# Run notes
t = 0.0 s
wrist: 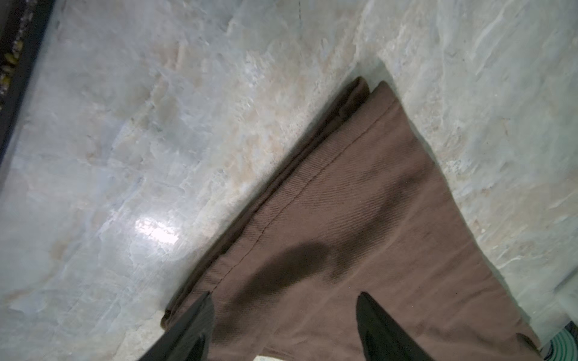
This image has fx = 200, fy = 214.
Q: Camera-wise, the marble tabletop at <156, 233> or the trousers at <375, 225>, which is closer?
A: The marble tabletop
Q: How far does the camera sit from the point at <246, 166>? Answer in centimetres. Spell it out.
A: Thirteen centimetres
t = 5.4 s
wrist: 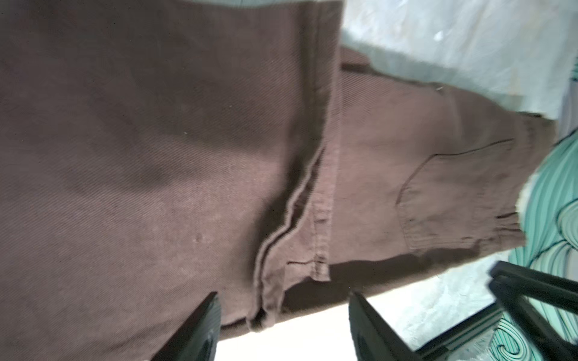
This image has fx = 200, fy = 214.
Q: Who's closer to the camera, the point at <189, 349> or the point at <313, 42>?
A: The point at <189, 349>
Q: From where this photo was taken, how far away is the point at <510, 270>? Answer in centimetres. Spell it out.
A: Sixteen centimetres
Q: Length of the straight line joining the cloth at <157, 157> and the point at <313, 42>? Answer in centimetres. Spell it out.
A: Twelve centimetres
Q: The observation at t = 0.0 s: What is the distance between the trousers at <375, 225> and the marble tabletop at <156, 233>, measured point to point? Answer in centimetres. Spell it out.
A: Sixteen centimetres
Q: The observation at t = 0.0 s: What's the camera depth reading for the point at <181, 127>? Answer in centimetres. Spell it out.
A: Eleven centimetres
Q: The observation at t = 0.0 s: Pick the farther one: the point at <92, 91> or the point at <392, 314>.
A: The point at <392, 314>
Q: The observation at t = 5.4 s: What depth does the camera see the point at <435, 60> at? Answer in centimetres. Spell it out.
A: Twenty-one centimetres
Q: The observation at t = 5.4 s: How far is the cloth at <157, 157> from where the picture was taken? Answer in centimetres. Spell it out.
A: Thirteen centimetres
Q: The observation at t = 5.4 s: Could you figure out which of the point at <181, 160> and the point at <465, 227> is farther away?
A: The point at <465, 227>
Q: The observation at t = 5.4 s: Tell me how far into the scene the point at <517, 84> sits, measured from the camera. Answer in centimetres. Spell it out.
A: Twenty-seven centimetres
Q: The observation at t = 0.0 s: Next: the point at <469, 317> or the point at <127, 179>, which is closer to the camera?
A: The point at <127, 179>
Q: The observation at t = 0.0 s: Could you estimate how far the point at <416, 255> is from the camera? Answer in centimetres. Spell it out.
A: Twenty-one centimetres
